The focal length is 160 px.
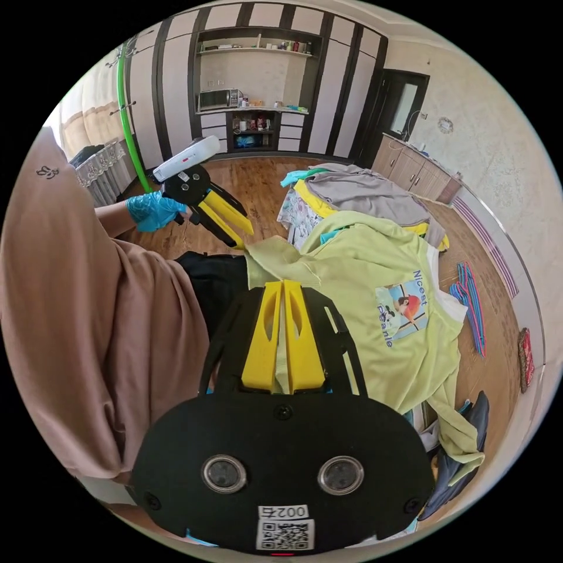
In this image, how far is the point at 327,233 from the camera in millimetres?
562

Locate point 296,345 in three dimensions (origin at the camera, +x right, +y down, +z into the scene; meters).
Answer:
(0.006, 0.028, 0.073)

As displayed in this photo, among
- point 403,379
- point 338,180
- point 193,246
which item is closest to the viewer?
point 403,379

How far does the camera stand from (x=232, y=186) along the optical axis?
1772 mm

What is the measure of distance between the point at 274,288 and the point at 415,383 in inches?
18.11

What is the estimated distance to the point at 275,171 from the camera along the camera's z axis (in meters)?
2.068

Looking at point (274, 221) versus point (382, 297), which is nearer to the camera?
point (382, 297)

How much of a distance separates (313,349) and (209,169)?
290.2cm

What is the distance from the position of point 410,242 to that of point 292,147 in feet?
9.909

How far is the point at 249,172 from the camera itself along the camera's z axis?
79.64 inches

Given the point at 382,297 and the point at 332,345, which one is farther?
the point at 382,297

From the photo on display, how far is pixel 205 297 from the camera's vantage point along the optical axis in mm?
249

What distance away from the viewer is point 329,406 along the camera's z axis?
4.5cm

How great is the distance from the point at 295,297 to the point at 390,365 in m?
0.379

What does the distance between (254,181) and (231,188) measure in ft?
1.108

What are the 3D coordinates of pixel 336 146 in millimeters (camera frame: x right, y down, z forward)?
(1057, -2685, 2436)

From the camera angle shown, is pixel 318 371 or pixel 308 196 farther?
pixel 308 196

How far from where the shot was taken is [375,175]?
2.551 feet

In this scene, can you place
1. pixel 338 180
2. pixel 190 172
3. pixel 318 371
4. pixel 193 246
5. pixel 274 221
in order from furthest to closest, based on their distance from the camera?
1. pixel 274 221
2. pixel 193 246
3. pixel 338 180
4. pixel 190 172
5. pixel 318 371

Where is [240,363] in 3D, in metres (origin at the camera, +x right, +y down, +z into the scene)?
(-0.018, 0.034, 0.064)

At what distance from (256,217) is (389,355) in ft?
4.870

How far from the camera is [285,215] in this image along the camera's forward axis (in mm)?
1035

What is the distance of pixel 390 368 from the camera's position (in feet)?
1.015
